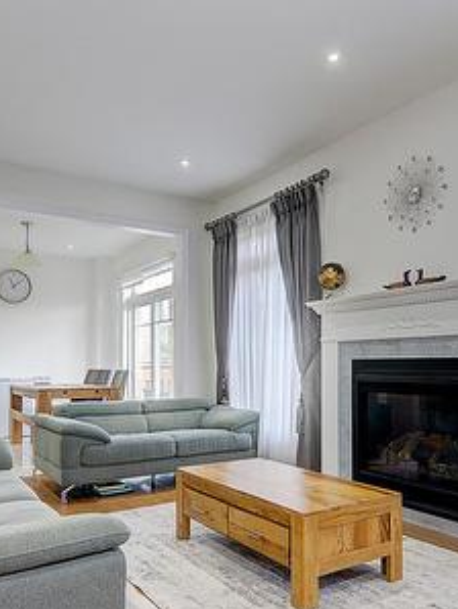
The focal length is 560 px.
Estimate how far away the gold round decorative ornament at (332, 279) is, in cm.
447.7
